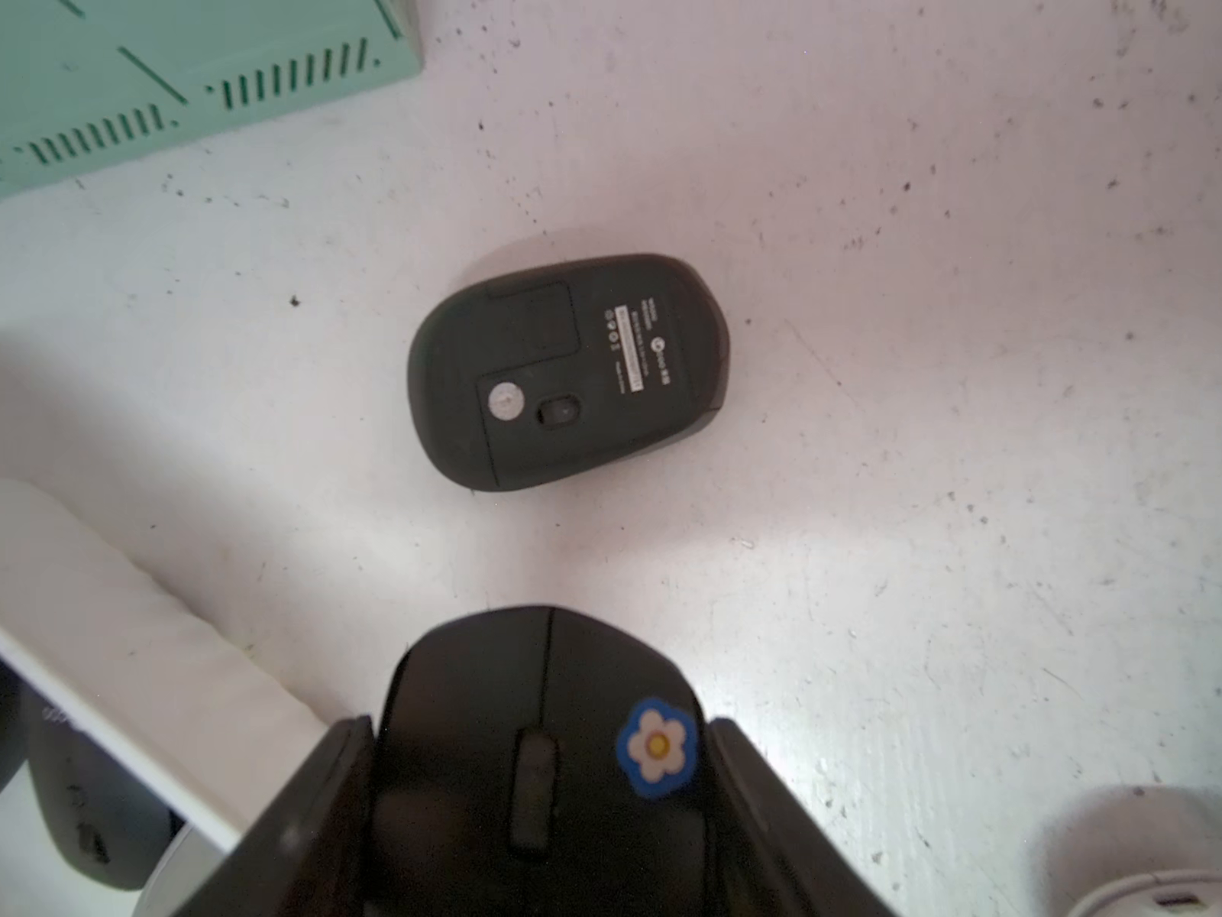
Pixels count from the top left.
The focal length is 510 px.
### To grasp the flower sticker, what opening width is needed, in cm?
1.2

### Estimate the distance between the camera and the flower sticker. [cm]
7.9

